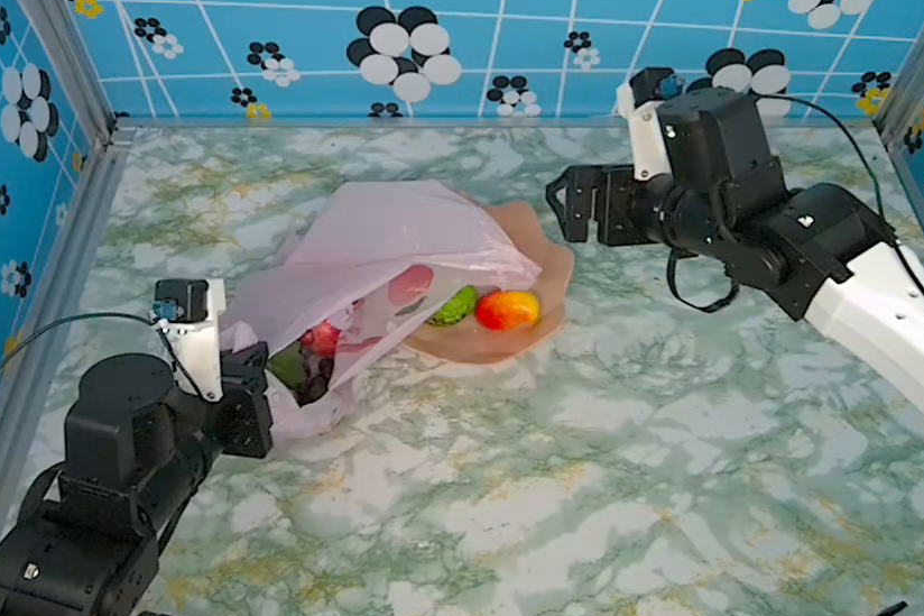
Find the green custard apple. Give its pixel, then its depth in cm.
(461, 303), 96.4 cm
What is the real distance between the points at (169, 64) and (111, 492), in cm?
80.3
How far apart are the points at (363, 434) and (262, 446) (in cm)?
30.6
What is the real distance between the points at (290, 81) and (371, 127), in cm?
13.7
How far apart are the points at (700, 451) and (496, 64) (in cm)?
59.0
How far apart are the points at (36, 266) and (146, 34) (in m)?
0.35
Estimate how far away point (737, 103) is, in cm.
56.6
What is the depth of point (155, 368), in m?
0.54
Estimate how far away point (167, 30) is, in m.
1.15
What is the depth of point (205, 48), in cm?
117.5
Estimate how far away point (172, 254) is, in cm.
108.7
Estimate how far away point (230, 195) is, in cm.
115.0
